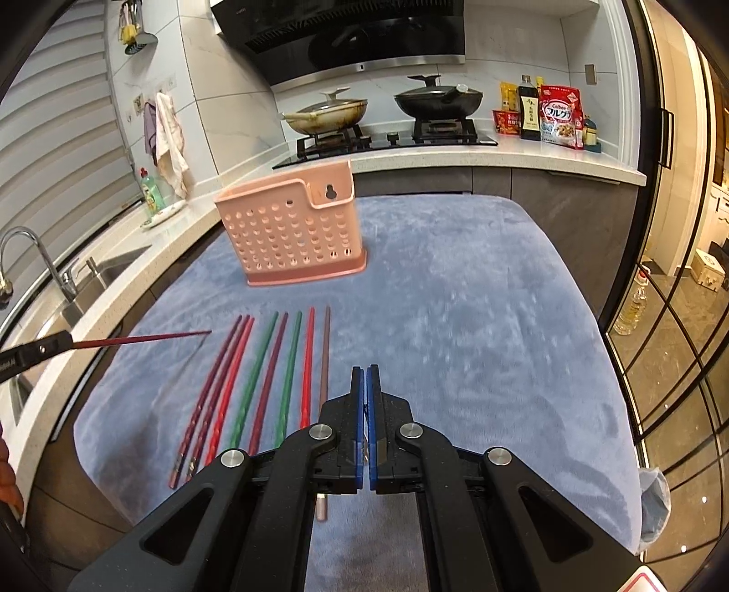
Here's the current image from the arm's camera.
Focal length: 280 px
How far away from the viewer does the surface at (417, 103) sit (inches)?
29.4 inches
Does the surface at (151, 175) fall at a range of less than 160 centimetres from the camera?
yes
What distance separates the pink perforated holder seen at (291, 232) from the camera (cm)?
34.5 centimetres
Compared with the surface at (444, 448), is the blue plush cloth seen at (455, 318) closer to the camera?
no
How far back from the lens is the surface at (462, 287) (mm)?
332 millimetres
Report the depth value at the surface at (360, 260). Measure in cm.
38.5 centimetres
